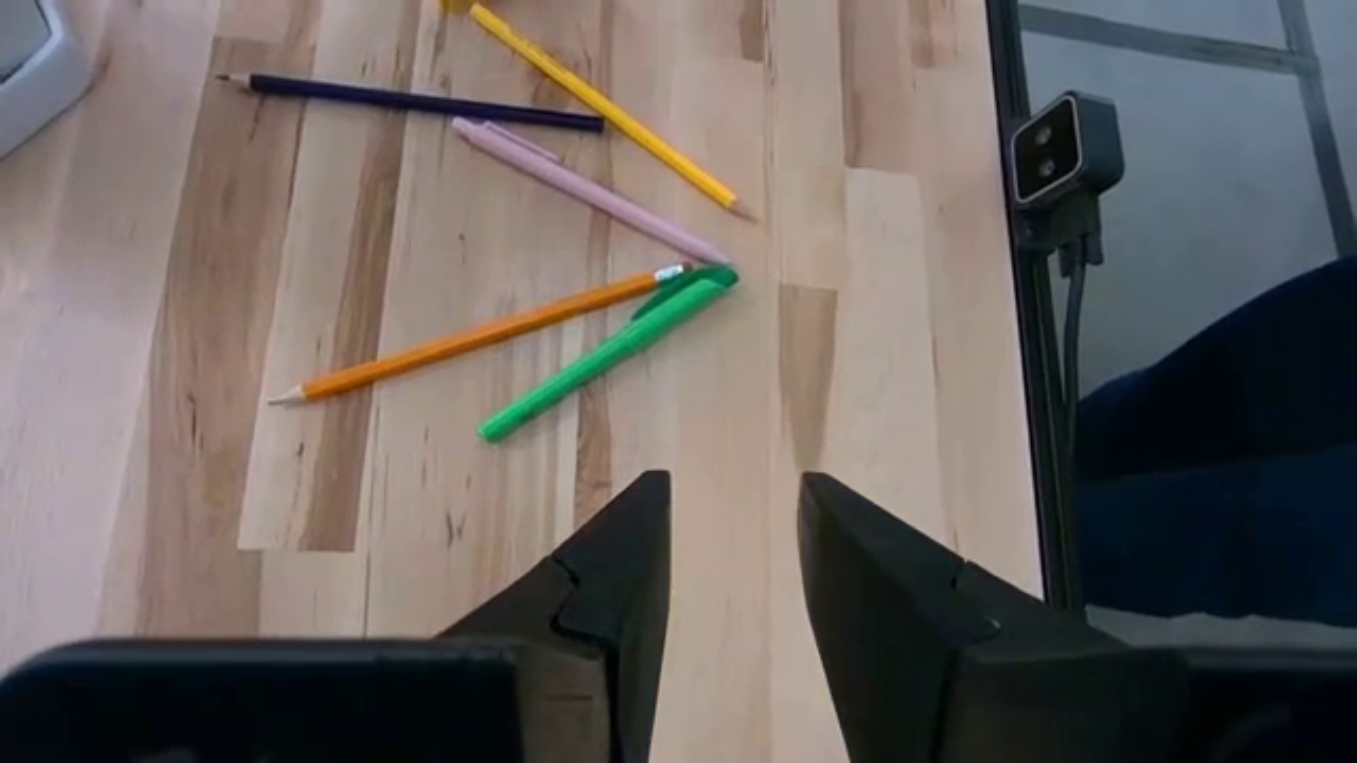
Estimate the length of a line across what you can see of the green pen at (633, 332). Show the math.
Actual size ≈ 13.7 cm
Endpoints: (485, 437), (726, 267)
Size in pixels = √((726 - 485)² + (437 - 267)²) = 295 px
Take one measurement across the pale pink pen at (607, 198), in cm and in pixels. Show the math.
Actual size ≈ 15.0 cm
Endpoints: (454, 118), (730, 262)
Size in pixels = √((730 - 454)² + (262 - 118)²) = 311 px
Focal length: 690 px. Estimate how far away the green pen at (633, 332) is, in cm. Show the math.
Distance from the camera = focal length · actual size / size in pixels = 690 · 13.7 / 295 = 32.0 cm
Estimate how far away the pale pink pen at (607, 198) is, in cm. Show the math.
Distance from the camera = focal length · actual size / size in pixels = 690 · 15.0 / 311 = 33.3 cm
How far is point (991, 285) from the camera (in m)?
0.37
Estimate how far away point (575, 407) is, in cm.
31.4
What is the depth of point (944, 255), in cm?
37.0
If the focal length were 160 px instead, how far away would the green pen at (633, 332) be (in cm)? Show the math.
Distance from the camera = focal length · actual size / size in pixels = 160 · 13.7 / 295 = 7.4 cm
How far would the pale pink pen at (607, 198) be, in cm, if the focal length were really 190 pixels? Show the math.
Distance from the camera = focal length · actual size / size in pixels = 190 · 15.0 / 311 = 9.2 cm
